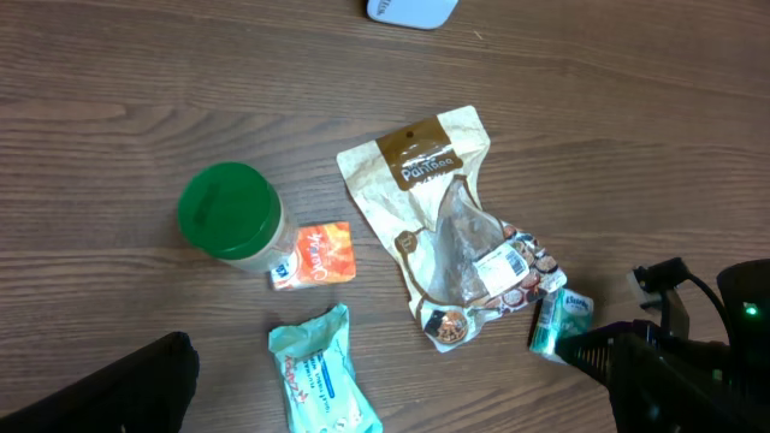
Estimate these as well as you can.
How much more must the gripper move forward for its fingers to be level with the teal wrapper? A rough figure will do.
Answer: 166 mm.
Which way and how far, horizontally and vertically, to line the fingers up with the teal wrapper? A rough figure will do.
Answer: Left: 54 mm, then down: 191 mm.
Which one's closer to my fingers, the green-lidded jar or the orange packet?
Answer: The green-lidded jar.
